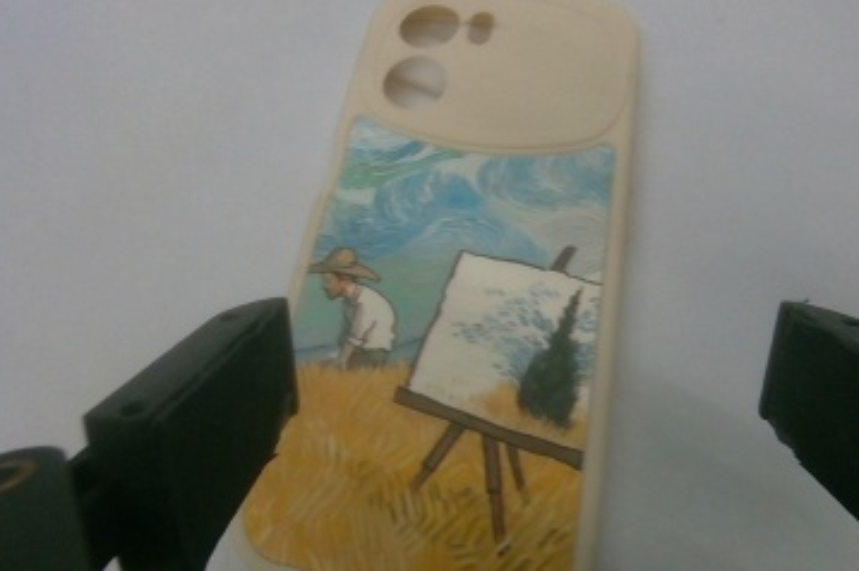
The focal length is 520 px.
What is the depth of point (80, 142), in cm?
16.4
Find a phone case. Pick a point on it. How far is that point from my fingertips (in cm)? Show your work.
Where the fingertips would meet: at (520, 313), depth ≈ 11.2 cm
Phone case: at (433, 473), depth ≈ 11.3 cm
Forward = object depth − fingertip depth = 11.3 − 11.2 = 0.1 cm
Right of the fingertips ≈ -1.9 cm
Down from the fingertips ≈ 3.5 cm
Straight-line distance = √(forward² + right² + down²) = √(0.1² + (-1.9)² + 3.5²) = 4.0 cm
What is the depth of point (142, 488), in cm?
5.8
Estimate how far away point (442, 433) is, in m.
0.12
